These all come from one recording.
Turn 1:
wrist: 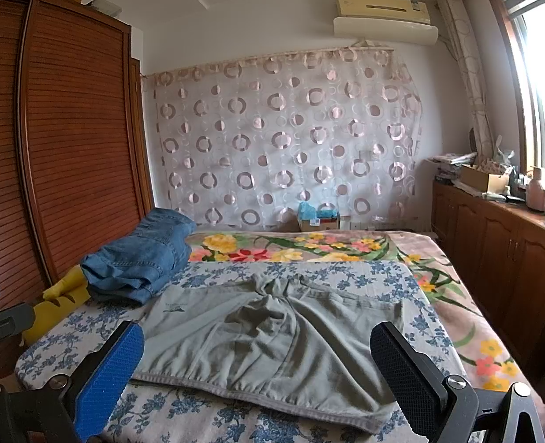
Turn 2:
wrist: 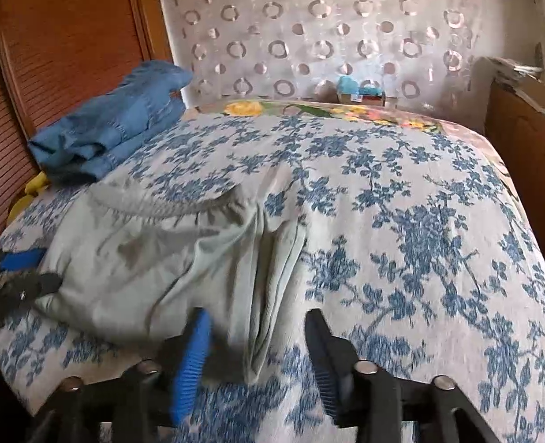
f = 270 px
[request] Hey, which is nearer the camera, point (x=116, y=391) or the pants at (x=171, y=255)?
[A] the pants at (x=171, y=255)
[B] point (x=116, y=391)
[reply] B
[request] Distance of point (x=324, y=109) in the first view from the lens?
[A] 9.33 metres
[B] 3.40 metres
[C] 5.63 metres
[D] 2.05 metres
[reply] D
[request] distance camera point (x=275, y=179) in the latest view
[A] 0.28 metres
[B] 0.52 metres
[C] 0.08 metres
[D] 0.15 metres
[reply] A
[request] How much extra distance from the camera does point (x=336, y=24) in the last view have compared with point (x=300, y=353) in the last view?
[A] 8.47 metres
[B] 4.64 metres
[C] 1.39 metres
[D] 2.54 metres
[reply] C
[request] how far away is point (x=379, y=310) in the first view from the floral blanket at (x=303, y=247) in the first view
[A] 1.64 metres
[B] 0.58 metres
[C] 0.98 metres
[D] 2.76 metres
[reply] C
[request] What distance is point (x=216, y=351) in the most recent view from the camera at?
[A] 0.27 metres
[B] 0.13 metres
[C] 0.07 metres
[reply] B
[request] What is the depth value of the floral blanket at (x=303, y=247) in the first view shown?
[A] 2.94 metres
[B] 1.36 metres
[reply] B
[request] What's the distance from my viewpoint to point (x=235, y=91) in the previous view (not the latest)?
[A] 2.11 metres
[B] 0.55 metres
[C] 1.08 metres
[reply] A
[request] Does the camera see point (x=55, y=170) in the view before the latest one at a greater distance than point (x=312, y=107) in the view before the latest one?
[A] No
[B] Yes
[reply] A
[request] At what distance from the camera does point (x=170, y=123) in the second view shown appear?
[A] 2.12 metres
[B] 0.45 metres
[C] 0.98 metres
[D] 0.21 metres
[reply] B
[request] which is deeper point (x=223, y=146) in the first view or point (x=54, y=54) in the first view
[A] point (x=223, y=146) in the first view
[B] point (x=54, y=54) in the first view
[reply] A
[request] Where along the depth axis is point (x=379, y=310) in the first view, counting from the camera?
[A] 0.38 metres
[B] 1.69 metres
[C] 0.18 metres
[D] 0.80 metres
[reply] A
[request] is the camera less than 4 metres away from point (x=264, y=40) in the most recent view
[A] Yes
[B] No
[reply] A
